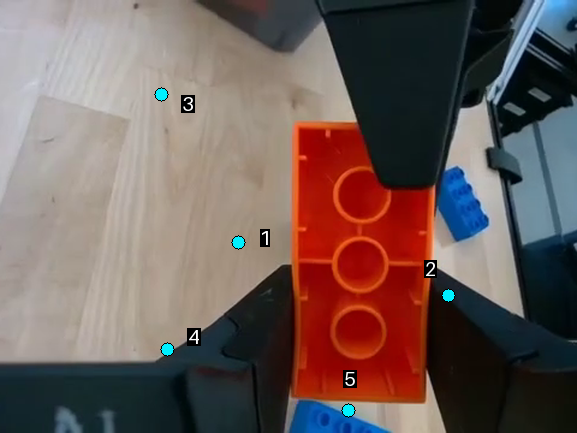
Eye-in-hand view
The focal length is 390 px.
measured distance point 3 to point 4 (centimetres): 16
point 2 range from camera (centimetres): 8
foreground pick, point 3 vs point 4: point 4
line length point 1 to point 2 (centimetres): 19
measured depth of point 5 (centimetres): 25
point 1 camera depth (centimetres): 26
